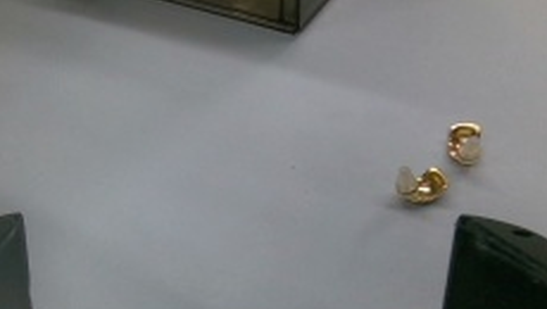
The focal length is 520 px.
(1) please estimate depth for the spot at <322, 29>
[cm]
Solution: 22.7
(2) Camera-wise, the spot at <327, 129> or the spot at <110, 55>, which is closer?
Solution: spot at <327, 129>
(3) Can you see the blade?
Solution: no
